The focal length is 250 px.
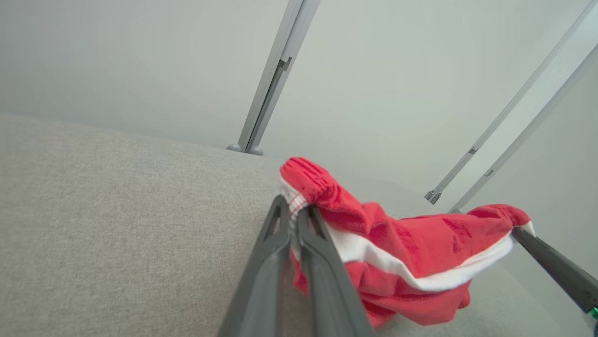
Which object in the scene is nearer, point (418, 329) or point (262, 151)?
point (418, 329)

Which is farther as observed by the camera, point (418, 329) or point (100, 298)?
point (418, 329)

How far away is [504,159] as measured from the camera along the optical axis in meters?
1.10

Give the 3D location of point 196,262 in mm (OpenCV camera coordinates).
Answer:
(-82, 76, 196)

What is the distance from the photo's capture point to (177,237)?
0.21 m

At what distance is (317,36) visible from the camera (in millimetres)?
640

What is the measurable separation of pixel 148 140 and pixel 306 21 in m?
0.47

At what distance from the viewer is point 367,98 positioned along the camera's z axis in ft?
2.63

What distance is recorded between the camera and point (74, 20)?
44.3 centimetres

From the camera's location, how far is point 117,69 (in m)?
0.51

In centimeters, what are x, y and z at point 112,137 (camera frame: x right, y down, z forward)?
(-23.0, -3.9, 30.8)

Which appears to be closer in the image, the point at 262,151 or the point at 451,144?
the point at 262,151

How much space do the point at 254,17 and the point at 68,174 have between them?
0.49 metres

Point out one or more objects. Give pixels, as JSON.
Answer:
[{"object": "garment", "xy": [406, 259]}]

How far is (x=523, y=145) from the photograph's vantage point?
1051 millimetres

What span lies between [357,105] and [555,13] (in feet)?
2.71

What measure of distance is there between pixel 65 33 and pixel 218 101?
0.30m

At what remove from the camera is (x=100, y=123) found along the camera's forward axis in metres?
0.55
